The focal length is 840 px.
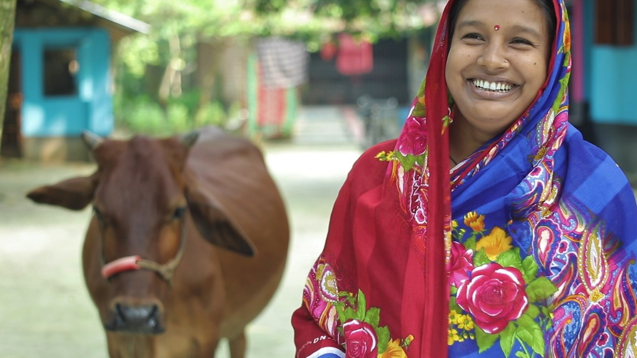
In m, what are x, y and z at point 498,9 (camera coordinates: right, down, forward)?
(0.36, -0.34, 1.68)

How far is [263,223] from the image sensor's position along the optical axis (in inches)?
169

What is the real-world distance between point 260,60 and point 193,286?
582 inches

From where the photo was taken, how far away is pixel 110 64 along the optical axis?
1530 centimetres

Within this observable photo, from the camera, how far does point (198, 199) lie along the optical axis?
3.31 m

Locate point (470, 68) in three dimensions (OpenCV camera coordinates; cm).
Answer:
(31, -22, 169)

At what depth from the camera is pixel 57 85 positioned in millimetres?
15393

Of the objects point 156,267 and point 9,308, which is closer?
point 156,267

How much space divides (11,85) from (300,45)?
20.1 feet

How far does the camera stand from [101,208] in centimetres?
297

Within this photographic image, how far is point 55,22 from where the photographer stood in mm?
14015

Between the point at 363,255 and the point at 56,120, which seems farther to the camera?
the point at 56,120

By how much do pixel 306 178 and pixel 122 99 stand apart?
35.5 ft

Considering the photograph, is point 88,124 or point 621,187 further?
point 88,124

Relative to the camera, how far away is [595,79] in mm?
11752

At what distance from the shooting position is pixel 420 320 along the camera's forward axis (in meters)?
1.61

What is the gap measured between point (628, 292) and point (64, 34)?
14078 millimetres

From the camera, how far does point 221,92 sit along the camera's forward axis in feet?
75.2

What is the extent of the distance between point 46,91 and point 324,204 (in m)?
7.14

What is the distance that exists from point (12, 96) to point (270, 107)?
5.23 m

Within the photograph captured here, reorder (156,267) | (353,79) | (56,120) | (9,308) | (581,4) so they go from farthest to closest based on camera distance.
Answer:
(353,79) → (56,120) → (581,4) → (9,308) → (156,267)

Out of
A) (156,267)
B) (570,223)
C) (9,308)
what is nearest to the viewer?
(570,223)

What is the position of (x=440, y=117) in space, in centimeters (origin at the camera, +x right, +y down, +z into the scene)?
(25, -13, 175)
